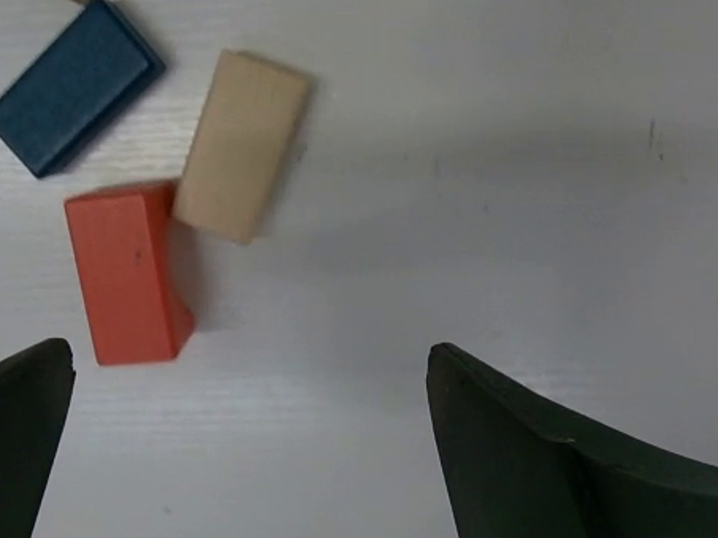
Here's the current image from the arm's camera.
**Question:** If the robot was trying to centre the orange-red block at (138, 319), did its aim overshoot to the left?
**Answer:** No

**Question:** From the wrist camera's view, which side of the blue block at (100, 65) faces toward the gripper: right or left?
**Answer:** Right

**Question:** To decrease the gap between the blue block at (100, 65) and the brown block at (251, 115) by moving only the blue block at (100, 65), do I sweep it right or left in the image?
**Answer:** Right

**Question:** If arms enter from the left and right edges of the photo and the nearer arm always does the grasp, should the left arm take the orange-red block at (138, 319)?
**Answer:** Yes

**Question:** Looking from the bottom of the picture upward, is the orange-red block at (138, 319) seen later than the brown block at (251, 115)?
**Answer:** No

